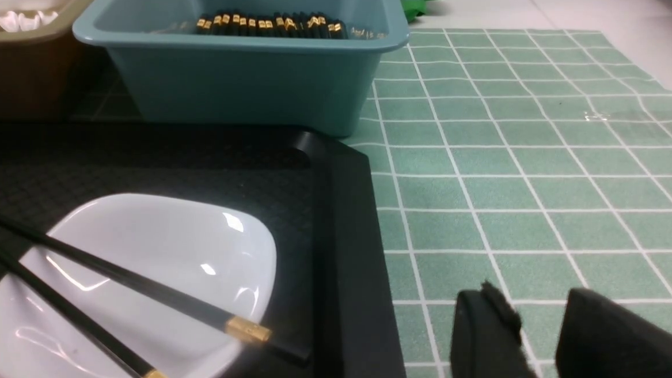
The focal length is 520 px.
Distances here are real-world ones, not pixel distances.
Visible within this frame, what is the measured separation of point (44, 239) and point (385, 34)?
0.248m

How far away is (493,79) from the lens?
0.508 metres

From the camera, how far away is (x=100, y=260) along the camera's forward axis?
0.283 metres

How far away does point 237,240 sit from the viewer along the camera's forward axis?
28.4 cm

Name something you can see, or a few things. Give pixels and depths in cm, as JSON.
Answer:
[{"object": "blue table", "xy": [532, 165], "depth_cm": 39.9}]

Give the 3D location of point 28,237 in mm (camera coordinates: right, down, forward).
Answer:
(-182, 28, 310)

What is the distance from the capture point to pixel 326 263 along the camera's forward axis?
296 millimetres

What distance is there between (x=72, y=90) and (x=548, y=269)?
37.5 cm

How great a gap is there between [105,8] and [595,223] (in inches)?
14.87

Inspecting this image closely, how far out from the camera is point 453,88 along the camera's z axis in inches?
19.35

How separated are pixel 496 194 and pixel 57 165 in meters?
0.314

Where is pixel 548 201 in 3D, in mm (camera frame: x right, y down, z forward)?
(148, 9, 365)

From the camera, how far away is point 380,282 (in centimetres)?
26.7

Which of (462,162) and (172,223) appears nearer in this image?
(172,223)

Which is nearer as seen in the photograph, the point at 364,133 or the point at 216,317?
the point at 216,317

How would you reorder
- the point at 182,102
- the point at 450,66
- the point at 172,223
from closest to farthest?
the point at 172,223, the point at 182,102, the point at 450,66

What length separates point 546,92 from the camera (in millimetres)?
489

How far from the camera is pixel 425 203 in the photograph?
36.0cm
